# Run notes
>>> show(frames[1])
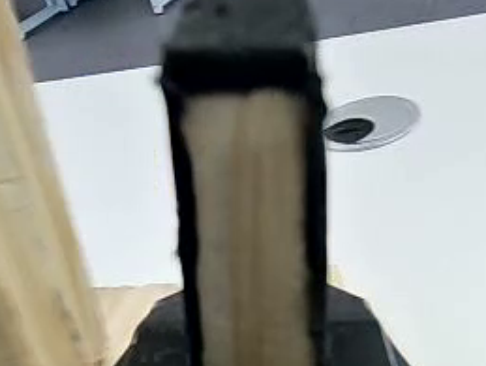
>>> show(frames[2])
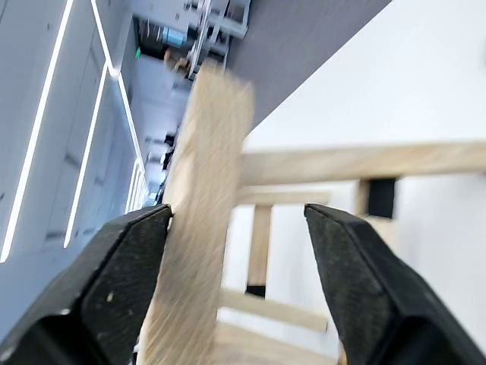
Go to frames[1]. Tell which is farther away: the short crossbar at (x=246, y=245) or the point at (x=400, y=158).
The point at (x=400, y=158).
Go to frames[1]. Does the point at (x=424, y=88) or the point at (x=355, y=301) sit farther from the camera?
The point at (x=424, y=88).
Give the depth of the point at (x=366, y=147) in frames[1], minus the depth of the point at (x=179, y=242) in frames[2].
0.202 meters.
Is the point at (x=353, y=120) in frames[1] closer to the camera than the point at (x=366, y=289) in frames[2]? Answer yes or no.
No.
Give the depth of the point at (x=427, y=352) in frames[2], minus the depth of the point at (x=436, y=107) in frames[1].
-0.229 meters.
